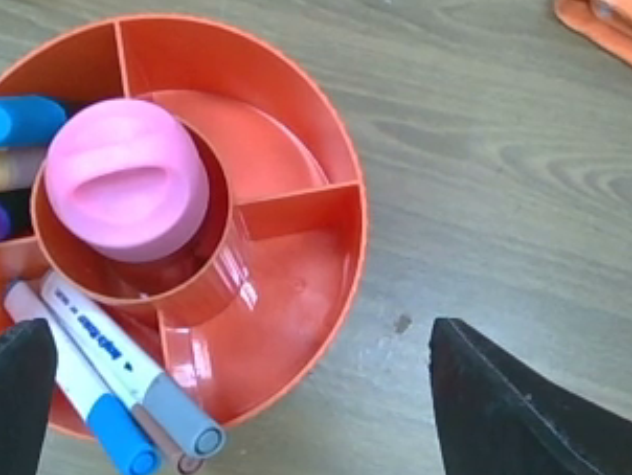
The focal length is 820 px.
Which is the closer of the two, the pink highlighter at pixel (122, 174) or the surface at (331, 176)?
Answer: pink highlighter at pixel (122, 174)
Which is the closer of the two, the surface at (308, 467) or the surface at (55, 404)?
Answer: surface at (55, 404)
Which is the closer of the two, the surface at (578, 467) or the surface at (402, 233)?
Answer: surface at (578, 467)
Which is the closer of the two, the surface at (488, 344) or the surface at (275, 7)?
Answer: surface at (488, 344)
For the log: distance between the surface at (578, 467) and the pink highlighter at pixel (122, 174), in cm? Leave out the unit.
Answer: 15.4
